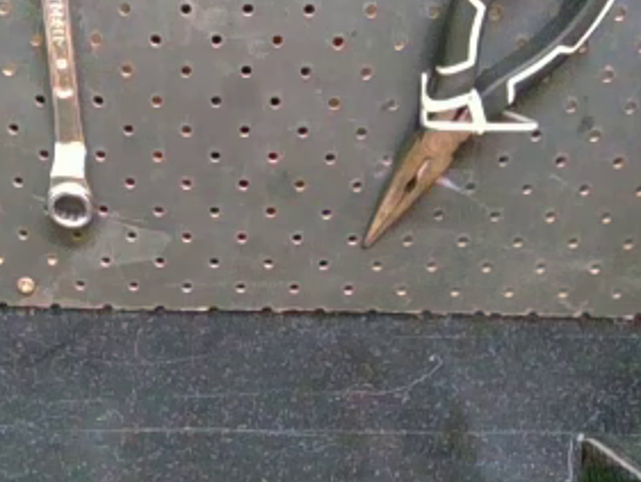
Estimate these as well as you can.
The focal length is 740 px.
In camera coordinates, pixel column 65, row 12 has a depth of 0.286 meters.
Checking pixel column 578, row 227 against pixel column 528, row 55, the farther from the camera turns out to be pixel column 578, row 227.
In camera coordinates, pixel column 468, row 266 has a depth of 0.369 meters.
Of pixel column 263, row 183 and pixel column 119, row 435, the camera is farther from pixel column 263, row 183.
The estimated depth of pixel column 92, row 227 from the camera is 0.338 meters.
